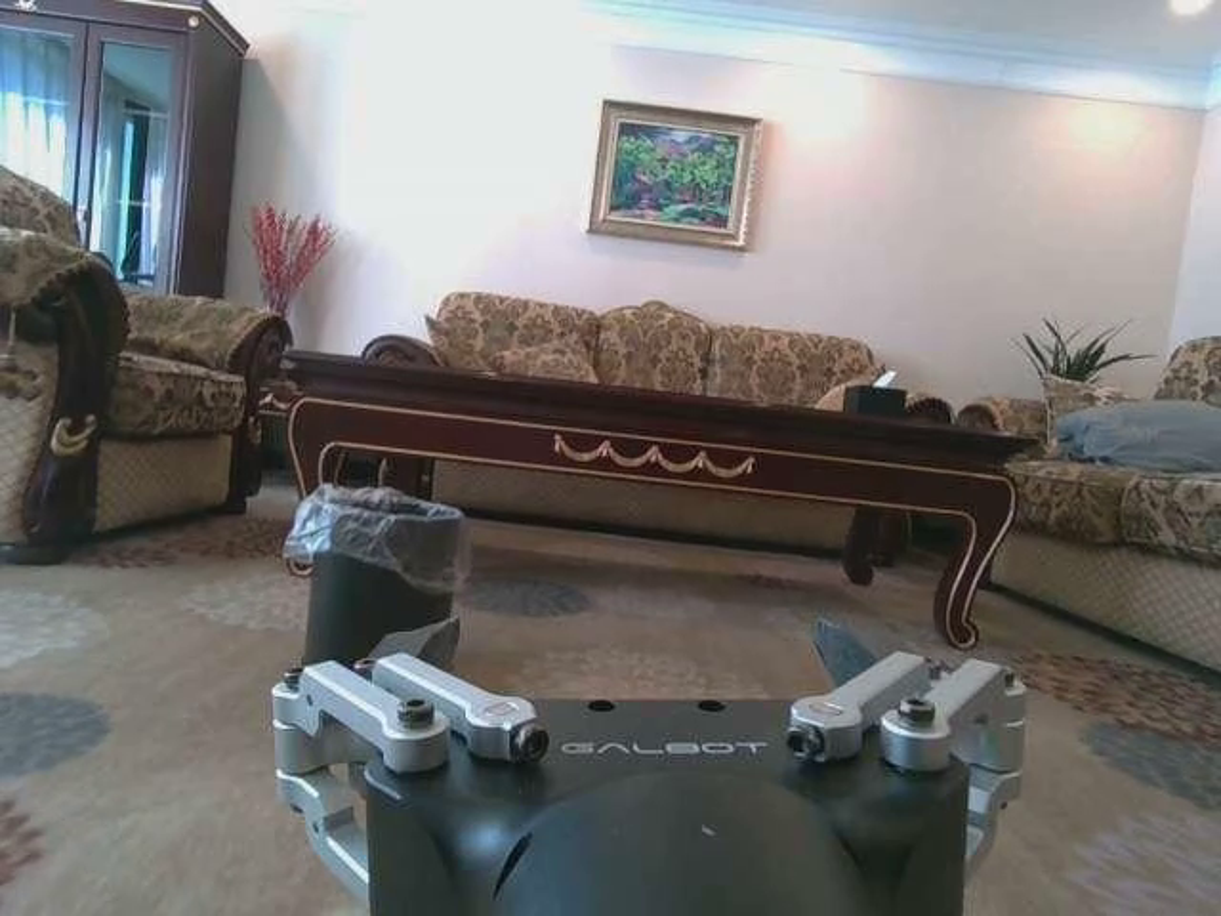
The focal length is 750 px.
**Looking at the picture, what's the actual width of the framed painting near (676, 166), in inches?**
30.8 inches.

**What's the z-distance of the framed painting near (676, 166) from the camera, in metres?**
3.691 metres.

